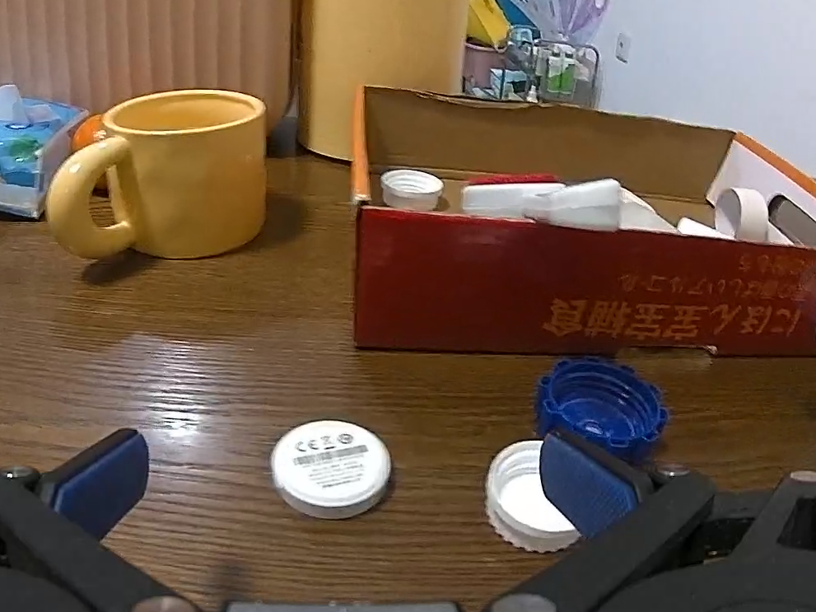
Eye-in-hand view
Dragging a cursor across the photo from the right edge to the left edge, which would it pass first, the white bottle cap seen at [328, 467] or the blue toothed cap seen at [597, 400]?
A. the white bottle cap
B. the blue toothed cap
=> B
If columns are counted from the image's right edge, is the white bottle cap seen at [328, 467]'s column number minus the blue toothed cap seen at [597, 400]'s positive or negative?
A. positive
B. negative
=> A
